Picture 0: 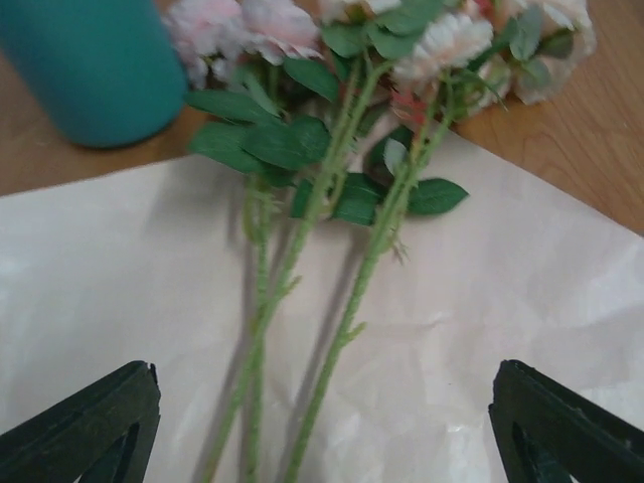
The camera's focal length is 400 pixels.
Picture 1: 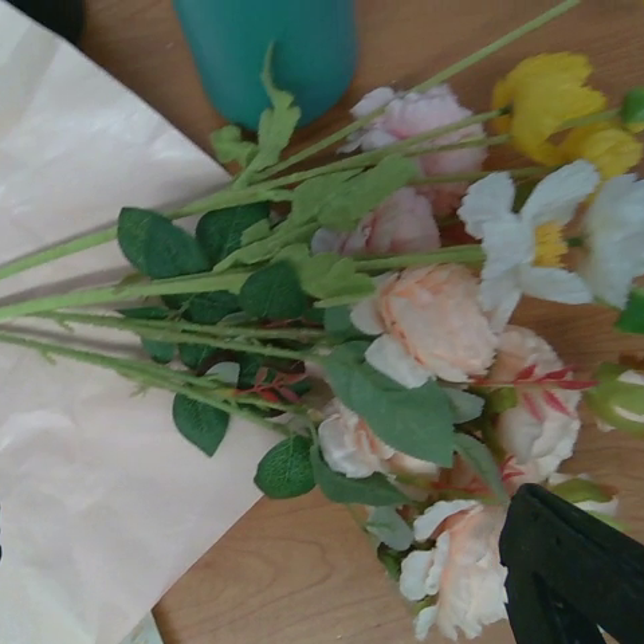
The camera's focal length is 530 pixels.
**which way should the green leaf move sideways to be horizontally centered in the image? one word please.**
Right.

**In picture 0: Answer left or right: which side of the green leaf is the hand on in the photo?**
Left.

